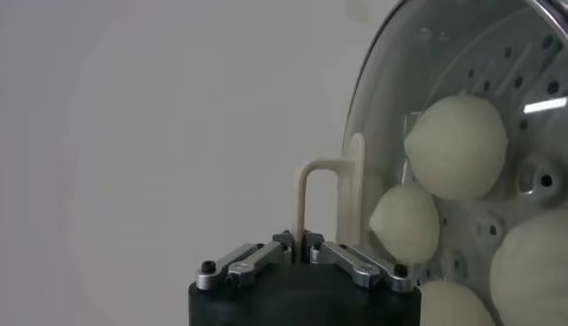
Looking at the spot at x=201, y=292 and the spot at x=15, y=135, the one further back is the spot at x=15, y=135.
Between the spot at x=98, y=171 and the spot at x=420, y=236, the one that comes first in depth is the spot at x=420, y=236.
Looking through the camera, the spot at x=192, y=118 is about 51.4 centimeters away.
